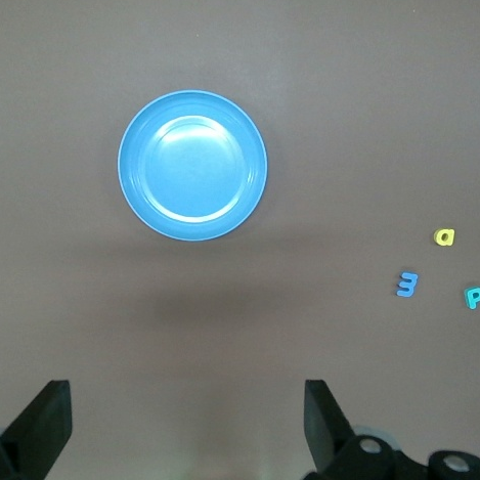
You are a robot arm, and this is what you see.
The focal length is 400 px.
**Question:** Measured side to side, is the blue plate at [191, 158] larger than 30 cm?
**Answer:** no

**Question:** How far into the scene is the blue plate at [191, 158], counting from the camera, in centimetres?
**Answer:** 54.0 cm

